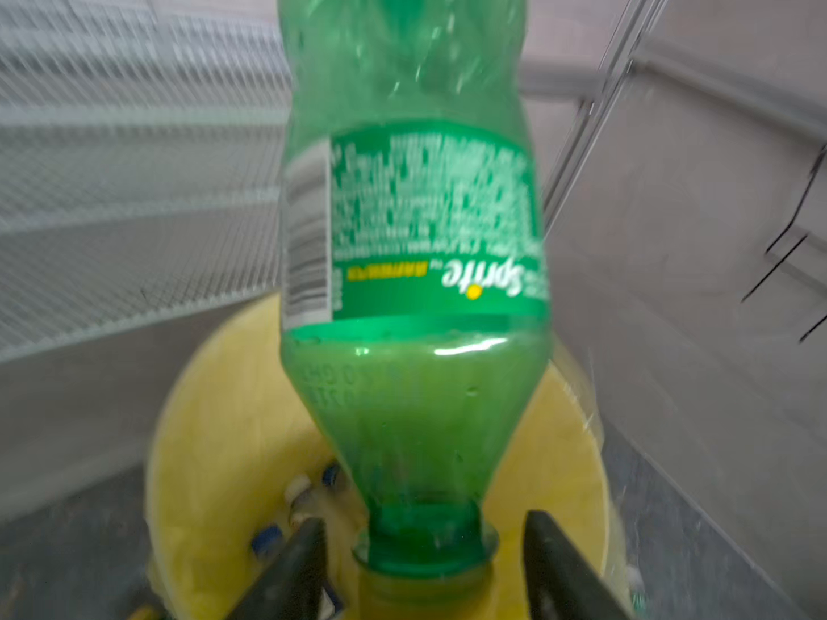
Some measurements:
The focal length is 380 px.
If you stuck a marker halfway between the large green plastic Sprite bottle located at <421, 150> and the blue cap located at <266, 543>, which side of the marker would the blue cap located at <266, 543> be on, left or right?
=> left
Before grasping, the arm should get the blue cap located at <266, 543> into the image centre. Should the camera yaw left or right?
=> left
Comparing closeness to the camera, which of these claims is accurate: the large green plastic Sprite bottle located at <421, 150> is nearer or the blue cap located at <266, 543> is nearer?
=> the large green plastic Sprite bottle is nearer
